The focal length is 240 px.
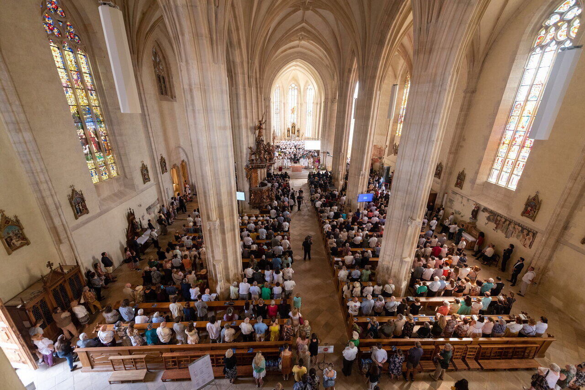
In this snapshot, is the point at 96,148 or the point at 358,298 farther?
the point at 96,148

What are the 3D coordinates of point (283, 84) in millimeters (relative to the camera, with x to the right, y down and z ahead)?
(-1830, -22659, 50125)

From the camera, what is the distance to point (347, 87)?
2100cm

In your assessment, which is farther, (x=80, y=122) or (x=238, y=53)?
(x=238, y=53)

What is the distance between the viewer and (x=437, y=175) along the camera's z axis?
1689 centimetres

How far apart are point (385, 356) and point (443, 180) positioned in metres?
13.7

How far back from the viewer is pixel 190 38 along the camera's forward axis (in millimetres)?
7016

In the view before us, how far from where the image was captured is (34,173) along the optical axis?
7.68 metres

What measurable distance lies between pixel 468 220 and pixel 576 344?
726 cm

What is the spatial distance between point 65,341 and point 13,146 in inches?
230

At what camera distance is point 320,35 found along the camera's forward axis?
22.0 m

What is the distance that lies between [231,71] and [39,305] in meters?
13.8

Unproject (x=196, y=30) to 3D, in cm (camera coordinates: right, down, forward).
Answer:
(-279, -478, 708)

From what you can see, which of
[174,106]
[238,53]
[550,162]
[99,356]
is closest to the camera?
[99,356]

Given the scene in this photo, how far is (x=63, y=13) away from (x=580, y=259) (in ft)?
70.4

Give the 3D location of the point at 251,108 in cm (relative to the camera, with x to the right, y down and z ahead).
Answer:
(-297, -621, 1752)

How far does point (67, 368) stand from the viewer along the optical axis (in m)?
6.83

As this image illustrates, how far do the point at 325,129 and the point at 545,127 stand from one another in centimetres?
2842

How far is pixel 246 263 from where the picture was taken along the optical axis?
34.6ft

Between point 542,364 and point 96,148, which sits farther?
point 96,148

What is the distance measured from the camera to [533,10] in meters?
10.9

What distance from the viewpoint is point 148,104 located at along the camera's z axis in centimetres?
1416

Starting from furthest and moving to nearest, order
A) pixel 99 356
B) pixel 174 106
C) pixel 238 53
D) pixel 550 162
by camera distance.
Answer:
pixel 174 106 → pixel 238 53 → pixel 550 162 → pixel 99 356
